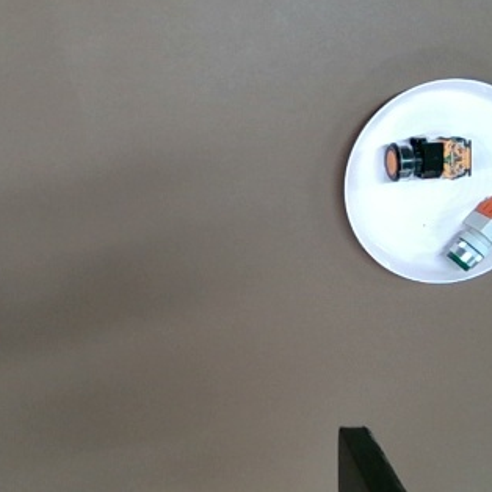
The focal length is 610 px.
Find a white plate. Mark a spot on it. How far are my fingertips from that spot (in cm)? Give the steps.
Where the fingertips would meet: at (159, 441), depth ≈ 16.4 cm
White plate: at (406, 221), depth ≈ 56.1 cm
Ahead = object depth - fingertip depth = 56.1 - 16.4 = 39.7 cm
Right of the fingertips ≈ 20.3 cm
Down from the fingertips ≈ -5.8 cm
Straight-line distance = √(ahead² + right² + down²) = √(39.7² + 20.3² + (-5.8)²) = 45.0 cm
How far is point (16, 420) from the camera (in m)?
0.607
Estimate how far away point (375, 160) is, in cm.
54.8
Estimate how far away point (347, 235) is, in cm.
56.7
